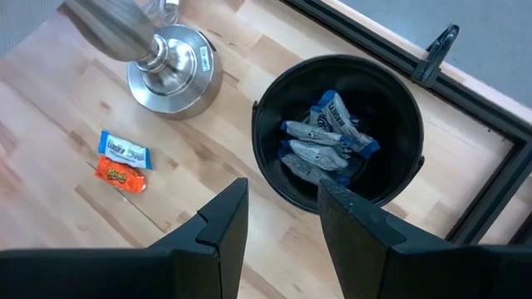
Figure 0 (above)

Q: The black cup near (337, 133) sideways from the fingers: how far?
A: Right 73 mm.
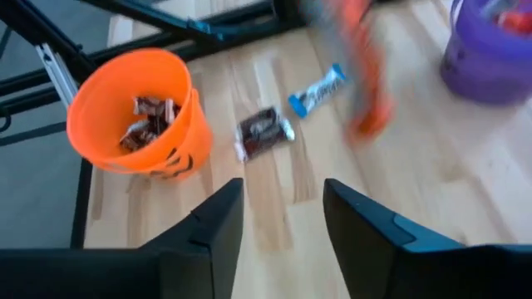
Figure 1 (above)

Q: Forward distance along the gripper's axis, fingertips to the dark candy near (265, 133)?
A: 250 mm.
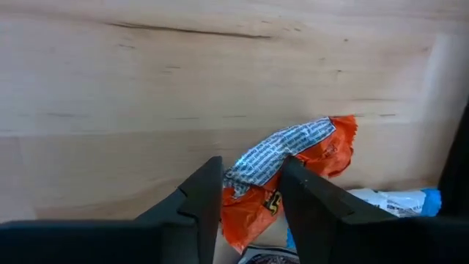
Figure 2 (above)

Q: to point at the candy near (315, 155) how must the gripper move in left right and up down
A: Right 23 mm, up 11 mm.
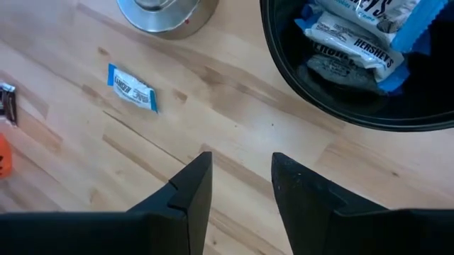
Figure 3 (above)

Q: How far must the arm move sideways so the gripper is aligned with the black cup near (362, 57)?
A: Right 87 mm.
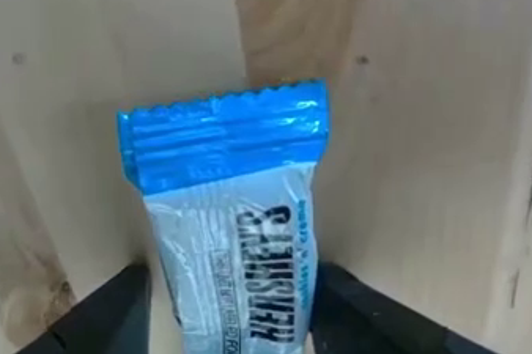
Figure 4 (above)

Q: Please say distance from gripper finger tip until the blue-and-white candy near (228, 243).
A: 30 mm.
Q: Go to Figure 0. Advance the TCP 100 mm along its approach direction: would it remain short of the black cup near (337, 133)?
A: Yes.
